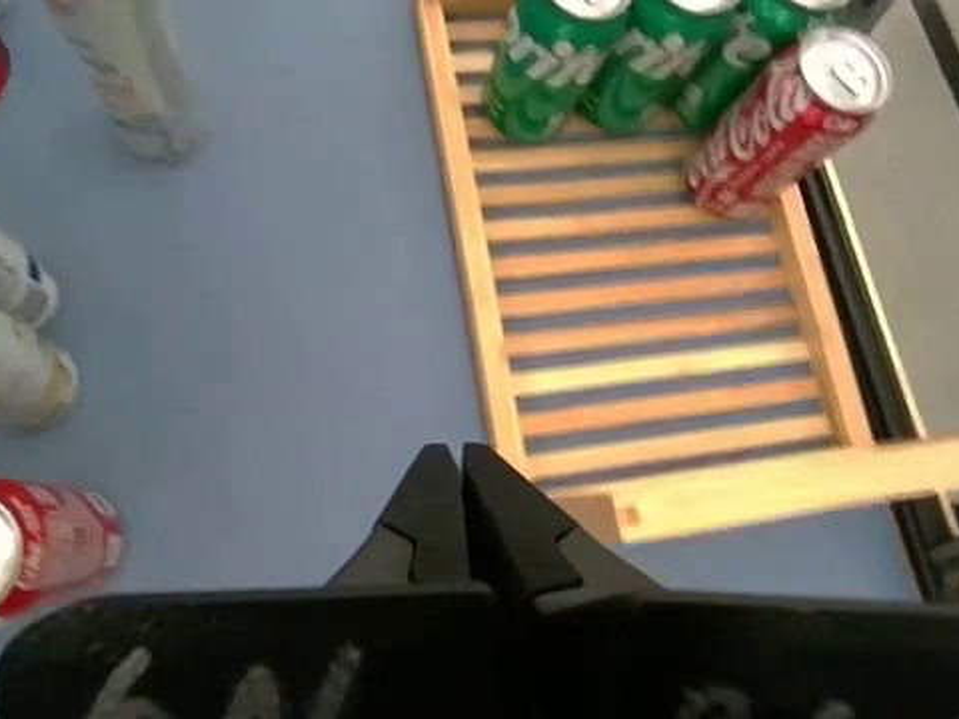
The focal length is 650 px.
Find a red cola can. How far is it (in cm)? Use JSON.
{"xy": [806, 108], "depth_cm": 35.7}
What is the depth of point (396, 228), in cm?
44.4
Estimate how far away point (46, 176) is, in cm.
42.5
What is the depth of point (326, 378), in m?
0.415
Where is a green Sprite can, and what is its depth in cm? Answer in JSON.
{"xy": [562, 32], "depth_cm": 35.5}
